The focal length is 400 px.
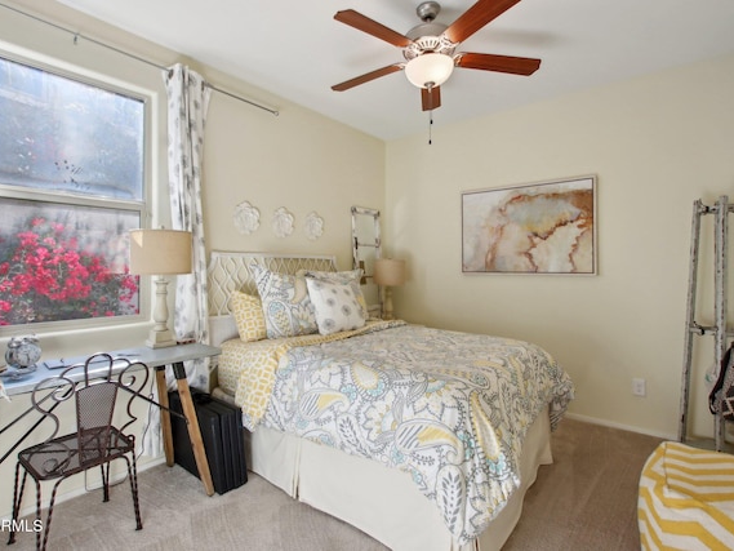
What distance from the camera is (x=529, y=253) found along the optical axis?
3.49 metres

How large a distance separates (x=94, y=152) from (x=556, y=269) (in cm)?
343

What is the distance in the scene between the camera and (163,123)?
2.61 metres

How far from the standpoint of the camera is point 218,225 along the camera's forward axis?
114 inches

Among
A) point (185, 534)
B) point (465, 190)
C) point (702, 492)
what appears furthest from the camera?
point (465, 190)

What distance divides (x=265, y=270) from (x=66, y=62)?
163 cm

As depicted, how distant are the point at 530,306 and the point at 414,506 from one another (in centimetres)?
232

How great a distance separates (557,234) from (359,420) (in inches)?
97.1

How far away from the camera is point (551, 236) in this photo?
11.1 feet

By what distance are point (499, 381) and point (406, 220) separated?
2.73m

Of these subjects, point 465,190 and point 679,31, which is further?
point 465,190

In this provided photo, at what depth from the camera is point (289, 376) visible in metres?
2.14

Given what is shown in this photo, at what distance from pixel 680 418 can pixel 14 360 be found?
153 inches

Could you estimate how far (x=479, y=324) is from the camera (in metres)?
3.81

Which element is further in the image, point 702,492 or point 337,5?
point 337,5

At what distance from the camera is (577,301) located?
3.30 m

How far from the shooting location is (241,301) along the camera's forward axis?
2746mm

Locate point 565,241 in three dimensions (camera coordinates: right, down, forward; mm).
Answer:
(1637, -277, 3315)

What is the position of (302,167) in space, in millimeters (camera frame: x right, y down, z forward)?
(-579, -967, 3556)

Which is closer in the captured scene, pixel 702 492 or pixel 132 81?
pixel 702 492

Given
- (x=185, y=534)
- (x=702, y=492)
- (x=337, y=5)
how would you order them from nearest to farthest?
(x=702, y=492)
(x=185, y=534)
(x=337, y=5)

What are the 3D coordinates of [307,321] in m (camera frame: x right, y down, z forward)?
(-0.41, 0.32, 2.75)

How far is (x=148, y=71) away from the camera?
2530 mm
